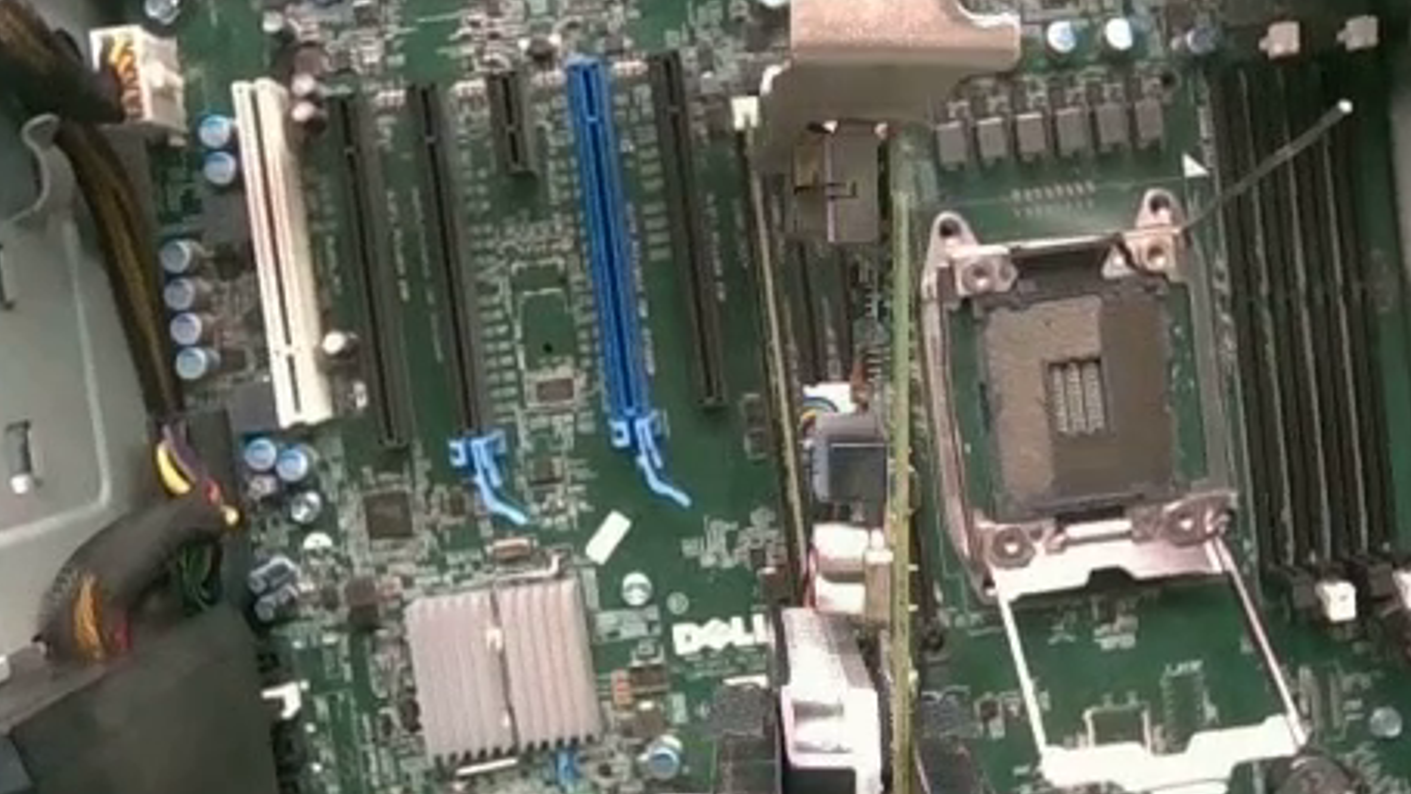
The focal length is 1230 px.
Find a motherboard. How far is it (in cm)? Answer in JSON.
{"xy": [541, 373], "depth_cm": 31.6}
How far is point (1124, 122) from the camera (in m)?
0.317
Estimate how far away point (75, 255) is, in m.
0.286
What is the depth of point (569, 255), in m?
0.315
